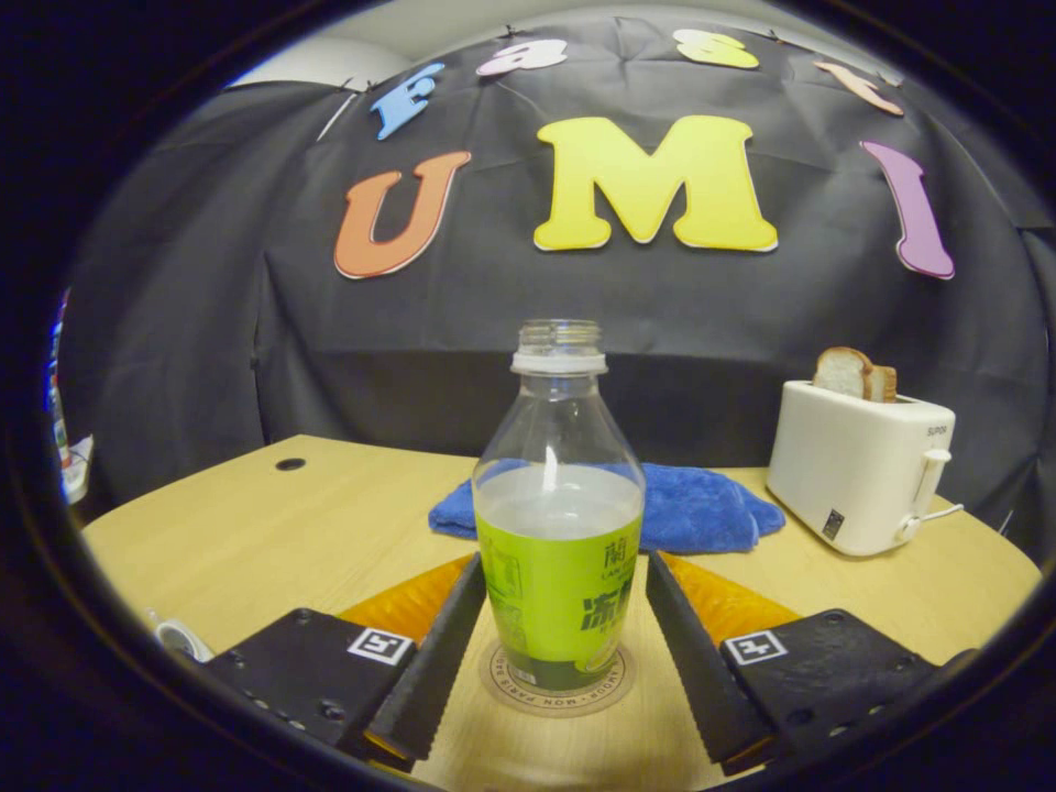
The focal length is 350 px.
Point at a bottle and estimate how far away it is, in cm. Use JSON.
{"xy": [556, 476], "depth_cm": 10.3}
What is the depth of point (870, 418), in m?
0.224
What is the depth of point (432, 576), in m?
0.112
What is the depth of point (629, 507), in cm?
10.7
